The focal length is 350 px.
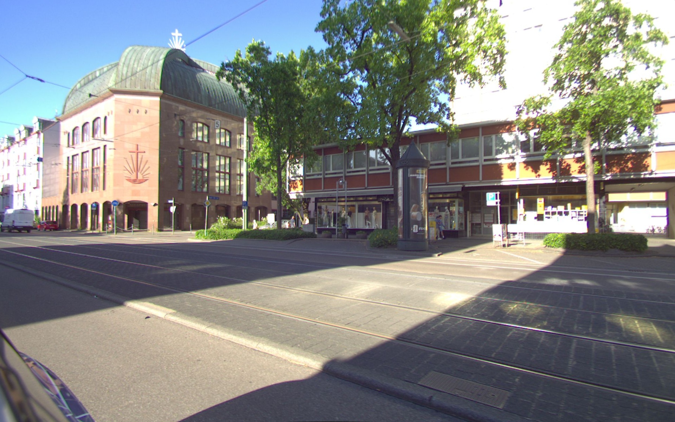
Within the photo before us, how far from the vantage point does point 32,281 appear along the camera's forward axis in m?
8.06

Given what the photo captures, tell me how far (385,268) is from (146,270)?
6.86 meters

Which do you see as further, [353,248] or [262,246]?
[262,246]

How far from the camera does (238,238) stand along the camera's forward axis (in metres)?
27.3

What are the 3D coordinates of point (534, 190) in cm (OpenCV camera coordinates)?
(1392, -130, 2415)

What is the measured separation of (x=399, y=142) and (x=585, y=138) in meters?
10.3

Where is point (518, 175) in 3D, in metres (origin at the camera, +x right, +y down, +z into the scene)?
(12.17, -2.16, 22.93)

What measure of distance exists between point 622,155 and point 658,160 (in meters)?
1.54

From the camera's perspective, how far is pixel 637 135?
19.8m

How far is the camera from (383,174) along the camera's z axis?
28452 mm

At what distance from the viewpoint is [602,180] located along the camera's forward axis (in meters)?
21.2

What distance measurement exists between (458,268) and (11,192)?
301ft

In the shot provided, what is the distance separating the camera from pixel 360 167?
30.0 meters

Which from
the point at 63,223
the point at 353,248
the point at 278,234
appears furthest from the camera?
the point at 63,223

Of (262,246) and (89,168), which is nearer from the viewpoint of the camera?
(262,246)

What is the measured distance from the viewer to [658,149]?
19149 mm

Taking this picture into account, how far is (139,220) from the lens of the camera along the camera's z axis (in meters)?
48.9

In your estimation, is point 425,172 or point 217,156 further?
point 217,156

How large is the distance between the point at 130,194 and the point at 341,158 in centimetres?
2661

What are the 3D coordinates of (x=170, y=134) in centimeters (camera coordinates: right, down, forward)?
(-1995, -899, 4317)

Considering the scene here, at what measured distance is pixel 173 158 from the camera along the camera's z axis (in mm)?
43632

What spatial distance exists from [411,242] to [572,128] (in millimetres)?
11725

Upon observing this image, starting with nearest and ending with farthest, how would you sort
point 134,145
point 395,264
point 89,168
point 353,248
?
point 395,264 → point 353,248 → point 134,145 → point 89,168
